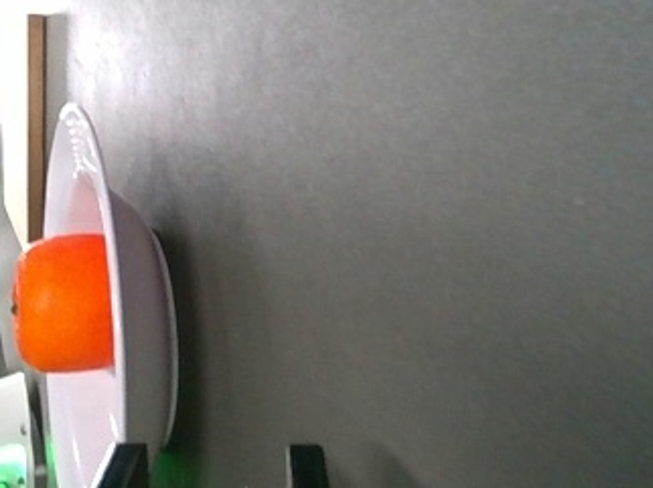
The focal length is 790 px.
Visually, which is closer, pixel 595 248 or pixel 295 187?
pixel 595 248

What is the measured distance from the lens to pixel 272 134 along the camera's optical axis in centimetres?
22.7

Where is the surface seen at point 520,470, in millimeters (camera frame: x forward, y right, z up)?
(137, 32, -38)

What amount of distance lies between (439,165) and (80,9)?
1.434 ft

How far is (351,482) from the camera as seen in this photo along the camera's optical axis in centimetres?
19.0

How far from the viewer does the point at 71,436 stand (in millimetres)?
408

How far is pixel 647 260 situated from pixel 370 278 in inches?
3.00

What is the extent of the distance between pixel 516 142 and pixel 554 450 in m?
0.050

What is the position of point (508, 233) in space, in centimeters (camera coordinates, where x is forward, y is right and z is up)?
(13.8, 3.1, 0.2)

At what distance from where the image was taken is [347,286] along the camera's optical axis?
18.9 cm

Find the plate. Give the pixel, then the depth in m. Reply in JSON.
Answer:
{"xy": [144, 322], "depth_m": 0.289}

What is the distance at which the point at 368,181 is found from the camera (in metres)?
0.180

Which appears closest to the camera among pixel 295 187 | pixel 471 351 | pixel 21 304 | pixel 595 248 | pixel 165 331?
pixel 595 248

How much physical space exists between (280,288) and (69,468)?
0.788 feet

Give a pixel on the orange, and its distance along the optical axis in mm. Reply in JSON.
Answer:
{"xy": [63, 304], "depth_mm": 334}

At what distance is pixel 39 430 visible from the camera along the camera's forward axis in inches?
32.45

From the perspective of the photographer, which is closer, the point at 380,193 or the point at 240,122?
the point at 380,193

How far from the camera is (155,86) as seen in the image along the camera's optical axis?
0.345m

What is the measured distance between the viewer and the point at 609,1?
0.381 ft
